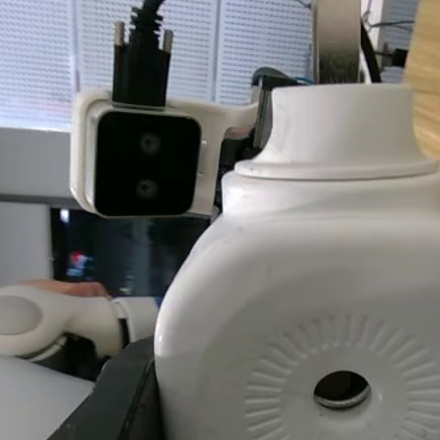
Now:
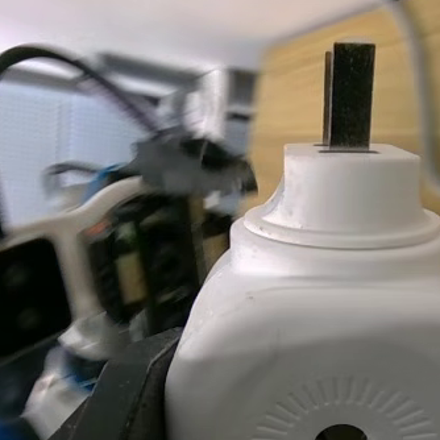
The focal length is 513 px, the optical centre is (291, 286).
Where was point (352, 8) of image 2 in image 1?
out of view
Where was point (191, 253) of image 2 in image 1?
hidden
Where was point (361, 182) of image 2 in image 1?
moved
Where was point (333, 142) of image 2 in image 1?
on the gripper
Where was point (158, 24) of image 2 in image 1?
out of view
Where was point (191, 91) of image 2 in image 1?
out of view
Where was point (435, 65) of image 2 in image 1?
out of view
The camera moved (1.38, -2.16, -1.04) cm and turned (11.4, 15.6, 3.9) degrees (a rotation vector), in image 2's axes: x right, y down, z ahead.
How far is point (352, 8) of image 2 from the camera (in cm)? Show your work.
In image 1: out of view, so can't triangulate
Depth: about 47.2 cm
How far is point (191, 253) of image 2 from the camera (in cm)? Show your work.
In image 1: hidden, so can't triangulate
Depth: about 21.3 cm
